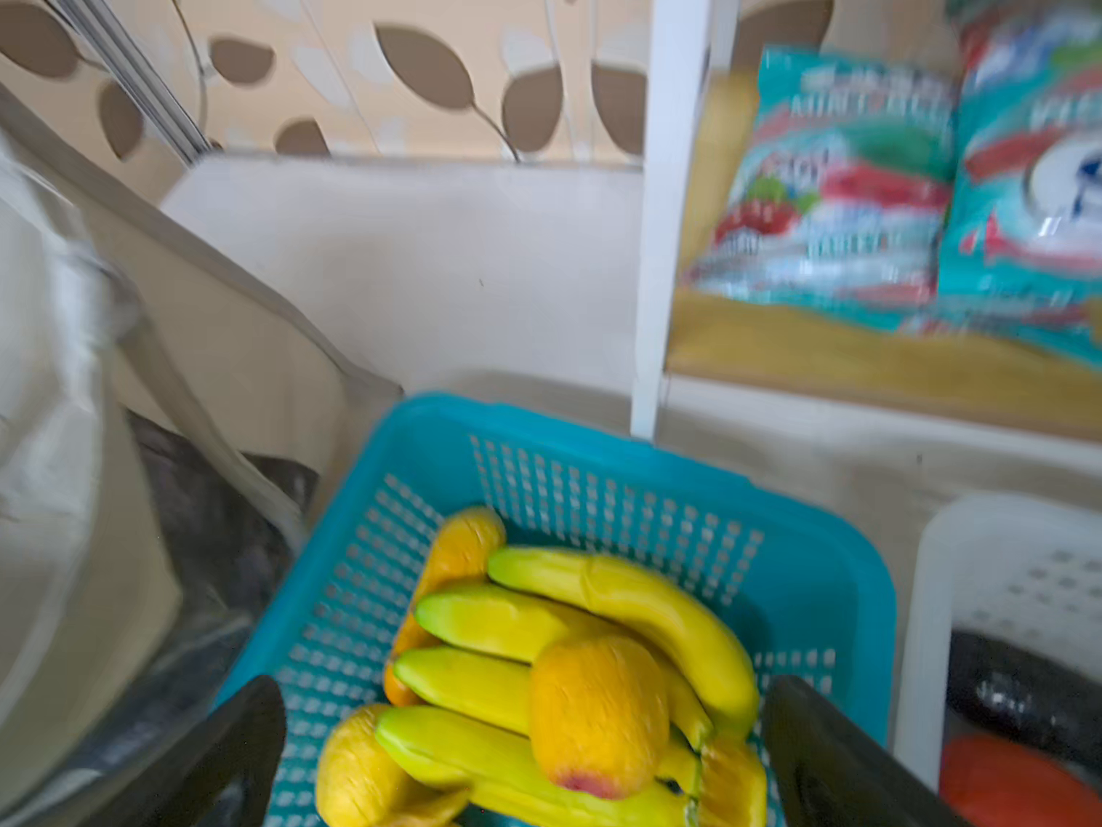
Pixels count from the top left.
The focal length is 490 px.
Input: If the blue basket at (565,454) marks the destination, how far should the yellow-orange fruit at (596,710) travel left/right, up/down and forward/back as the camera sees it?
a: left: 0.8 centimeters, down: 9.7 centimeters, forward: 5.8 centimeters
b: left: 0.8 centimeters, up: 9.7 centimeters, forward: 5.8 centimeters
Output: b
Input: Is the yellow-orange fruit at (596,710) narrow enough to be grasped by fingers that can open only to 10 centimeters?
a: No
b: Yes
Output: b
